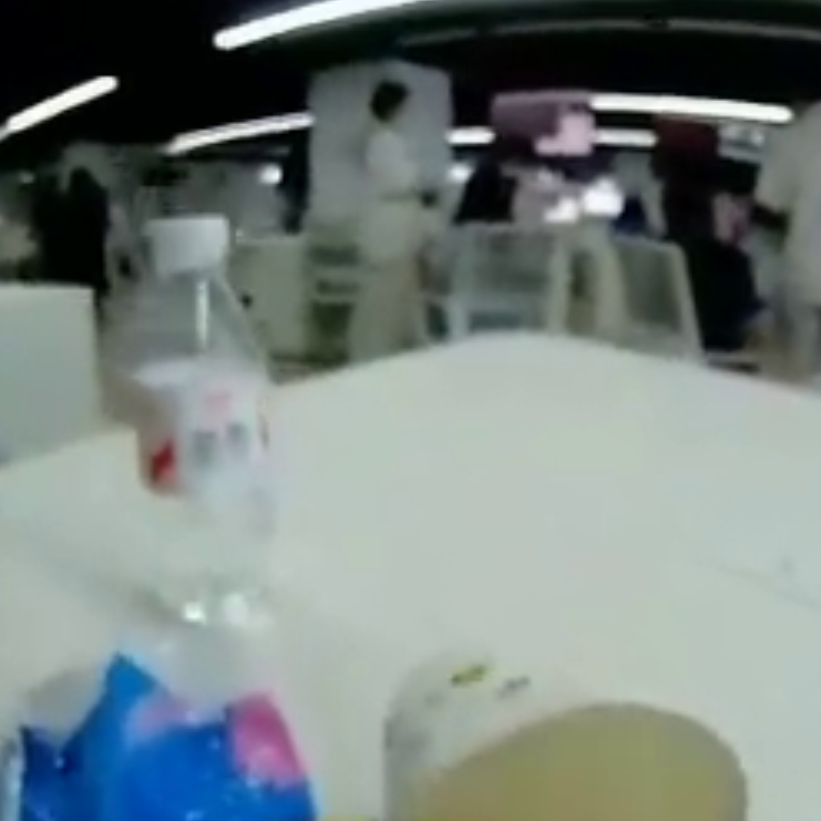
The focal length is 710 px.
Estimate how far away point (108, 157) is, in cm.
487.6
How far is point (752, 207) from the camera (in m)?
2.08
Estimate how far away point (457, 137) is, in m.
5.11
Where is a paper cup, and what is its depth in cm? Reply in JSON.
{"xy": [619, 786], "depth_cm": 11.7}
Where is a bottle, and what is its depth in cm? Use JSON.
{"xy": [184, 353], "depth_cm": 27.1}
